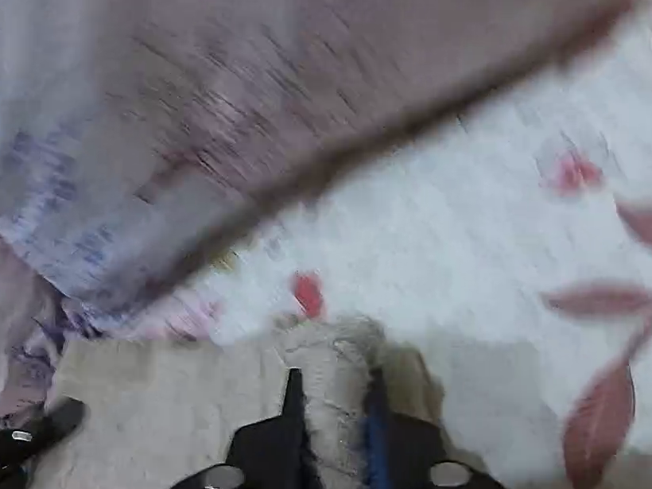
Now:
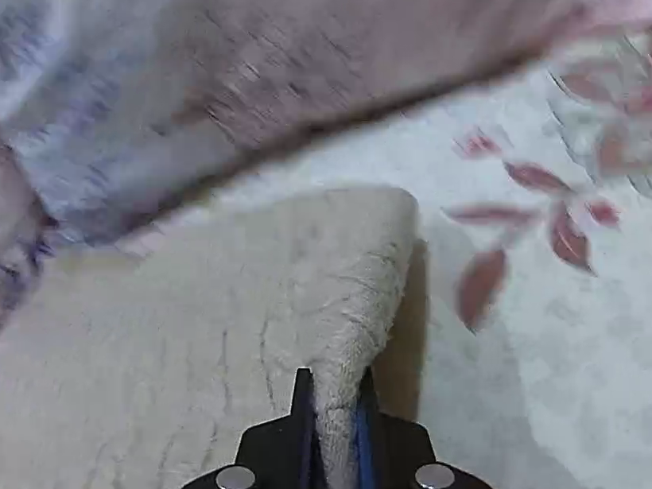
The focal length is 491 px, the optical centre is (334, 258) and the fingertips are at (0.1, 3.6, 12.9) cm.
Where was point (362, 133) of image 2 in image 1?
[405, 156]
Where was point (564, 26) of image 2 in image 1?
out of view
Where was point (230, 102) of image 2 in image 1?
[217, 149]
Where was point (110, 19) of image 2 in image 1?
[31, 85]
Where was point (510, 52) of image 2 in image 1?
[595, 8]
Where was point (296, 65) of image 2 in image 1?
[290, 86]
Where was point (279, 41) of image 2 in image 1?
[256, 60]
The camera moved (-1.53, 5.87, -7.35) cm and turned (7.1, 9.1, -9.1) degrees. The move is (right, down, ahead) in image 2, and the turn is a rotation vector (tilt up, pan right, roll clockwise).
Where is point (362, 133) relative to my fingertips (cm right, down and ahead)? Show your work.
In image 1: (405, 156)
Lens distortion: small
With the camera's turn undone = (405, 156) rotated by (-7.1, -9.1, 9.1) degrees = (336, 225)
Disparity in y = 225 − 133 = 92 px
Pixels from centre = 225 − 258 = -33 px
Depth = (focal length × move down − pixels from centre × move ahead) ÷ disparity = (491 × 5.87 − (-33) × (-7.35)) ÷ 92 = (2882.17 − 242.55) ÷ 92 = 2639.62 ÷ 92 = 28.7 cm
Right of the camera ≈ 1.6 cm
Down from the camera ≈ -7.5 cm
Offset = (right, down, depth) − fingertips = (1.6, -7.5, 28.7) − (0.1, 3.6, 12.9) = (1.5, -11.1, 15.8) cm
Would the fingertips close on that exact spot? no
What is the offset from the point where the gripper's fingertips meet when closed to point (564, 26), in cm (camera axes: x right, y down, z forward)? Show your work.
In image 1: out of view, so can't triangulate
Depth ≈ 25.3 cm
Right of the camera ≈ 14.1 cm
Down from the camera ≈ -14.3 cm
Offset = (right, down, depth) − fingertips = (14.1, -14.3, 25.3) − (0.1, 3.6, 12.9) = (14.0, -17.9, 12.4) cm
Would the fingertips close on that exact spot? no
